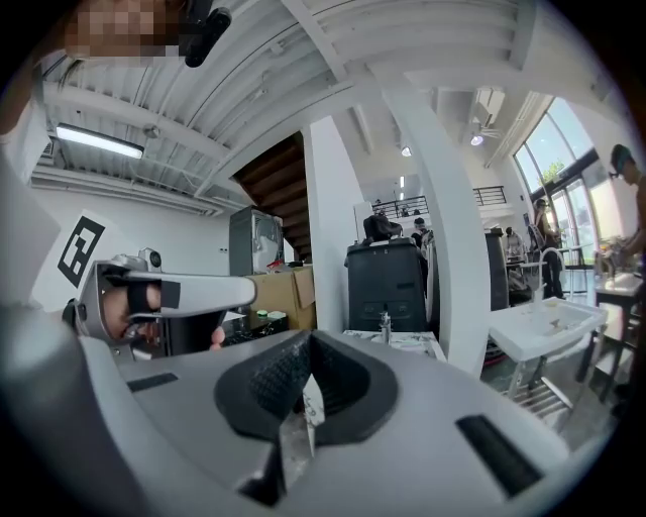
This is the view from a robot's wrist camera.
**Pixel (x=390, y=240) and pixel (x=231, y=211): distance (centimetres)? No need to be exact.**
327 cm

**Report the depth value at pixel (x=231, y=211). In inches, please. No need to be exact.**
119 in

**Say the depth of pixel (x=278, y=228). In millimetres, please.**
2005 mm

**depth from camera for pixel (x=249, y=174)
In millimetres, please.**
1975 mm

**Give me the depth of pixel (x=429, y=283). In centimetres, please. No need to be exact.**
121 cm

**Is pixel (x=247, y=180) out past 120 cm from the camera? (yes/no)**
yes

